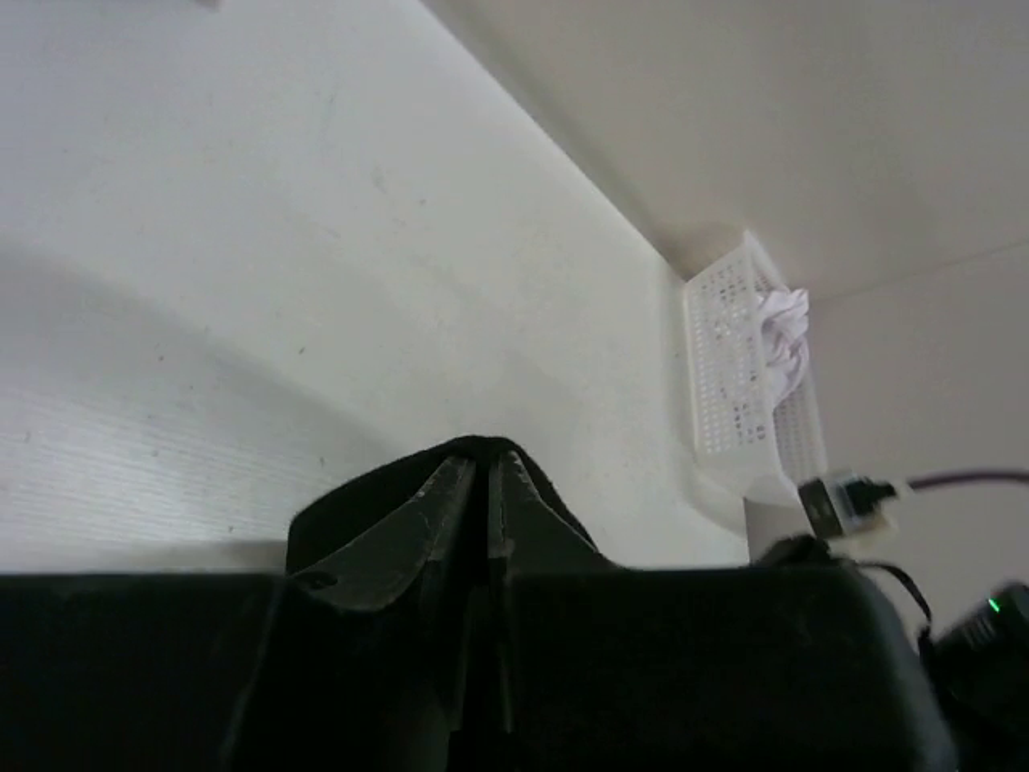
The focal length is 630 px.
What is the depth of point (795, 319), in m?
0.91
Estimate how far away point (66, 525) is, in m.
0.25
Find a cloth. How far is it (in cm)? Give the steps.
Position in the image: (780, 306)
Opposite edges: (783, 290), (783, 401)
Apparent span = 401 - 290 = 111 px
Physical span ≈ 16.2 cm
Distance = focal length · physical span / apparent span = 630 · 16.2 / 111 = 91.9 cm
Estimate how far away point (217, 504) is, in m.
0.30
